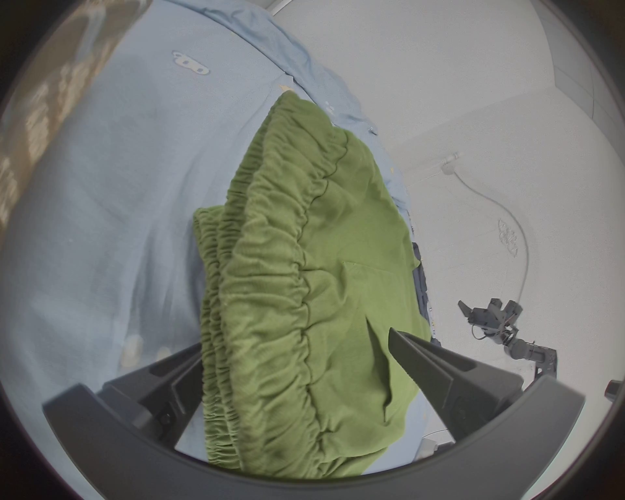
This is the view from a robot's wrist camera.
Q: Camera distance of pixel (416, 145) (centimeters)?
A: roughly 125.2 cm
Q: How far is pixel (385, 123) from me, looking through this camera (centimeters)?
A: roughly 122.7 cm
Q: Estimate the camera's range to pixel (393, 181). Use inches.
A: roughly 24.8 in
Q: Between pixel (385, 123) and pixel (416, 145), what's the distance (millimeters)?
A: roughly 351 mm
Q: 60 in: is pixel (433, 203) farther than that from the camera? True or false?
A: false
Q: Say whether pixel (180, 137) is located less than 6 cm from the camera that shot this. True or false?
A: false
